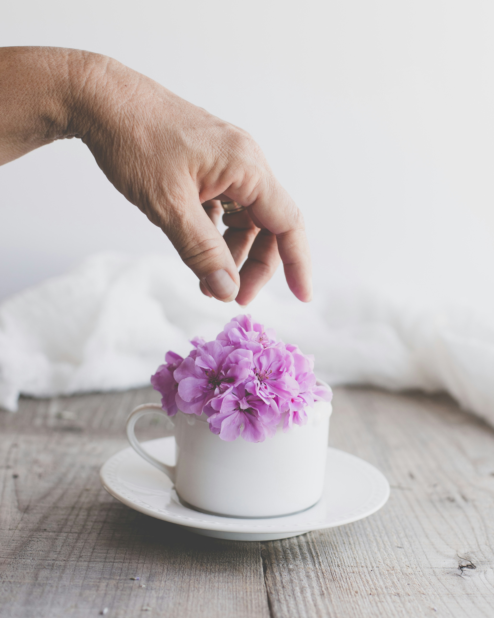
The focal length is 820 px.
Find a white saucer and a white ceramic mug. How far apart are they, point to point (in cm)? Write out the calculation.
White saucer: pixel (163, 503), depth ~ 42.9 cm
White ceramic mug: pixel (244, 466), depth ~ 41.2 cm
Difference in the image plane ~ 4.8 cm
Depth difference = 42.9 - 41.2 = 1.7 cm
Total distance = sqrt(difference in the image plane**2 + depth difference**2) = sqrt(4.8**2 + 1.7**2) = 5.1 cm
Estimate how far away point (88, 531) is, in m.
0.440
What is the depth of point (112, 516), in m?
0.457
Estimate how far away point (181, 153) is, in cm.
42.8
